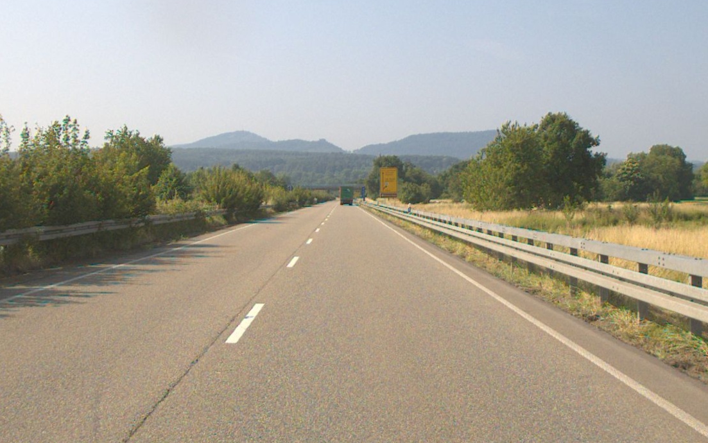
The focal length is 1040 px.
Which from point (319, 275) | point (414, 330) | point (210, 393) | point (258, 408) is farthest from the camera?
point (319, 275)

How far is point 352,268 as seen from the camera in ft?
74.2

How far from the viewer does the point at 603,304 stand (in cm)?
1512

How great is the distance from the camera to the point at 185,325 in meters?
12.3

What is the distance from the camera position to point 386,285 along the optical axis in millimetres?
18498

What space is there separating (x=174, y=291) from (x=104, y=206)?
12326mm

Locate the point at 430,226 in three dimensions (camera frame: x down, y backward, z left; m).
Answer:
(0.21, -44.33, -3.28)

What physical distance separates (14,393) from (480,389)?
12.1ft

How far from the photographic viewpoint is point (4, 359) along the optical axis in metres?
9.59

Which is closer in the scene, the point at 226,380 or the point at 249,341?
the point at 226,380

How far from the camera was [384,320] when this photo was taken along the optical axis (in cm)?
1311

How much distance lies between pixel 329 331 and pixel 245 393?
378 centimetres

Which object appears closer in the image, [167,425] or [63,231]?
[167,425]

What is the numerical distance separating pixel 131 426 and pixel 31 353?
11.0ft

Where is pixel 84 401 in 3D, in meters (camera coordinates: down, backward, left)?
(1.27, -7.74, 2.00)

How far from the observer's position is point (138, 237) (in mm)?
33880

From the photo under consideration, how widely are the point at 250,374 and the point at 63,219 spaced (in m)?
15.9

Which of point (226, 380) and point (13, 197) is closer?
point (226, 380)

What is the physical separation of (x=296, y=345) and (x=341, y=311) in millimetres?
3245

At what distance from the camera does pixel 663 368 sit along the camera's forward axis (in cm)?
960

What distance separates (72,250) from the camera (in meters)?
25.7

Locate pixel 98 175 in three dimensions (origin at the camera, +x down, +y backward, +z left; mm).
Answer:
(-1135, -26927, 6622)

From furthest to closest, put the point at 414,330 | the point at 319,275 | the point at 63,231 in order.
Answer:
1. the point at 63,231
2. the point at 319,275
3. the point at 414,330
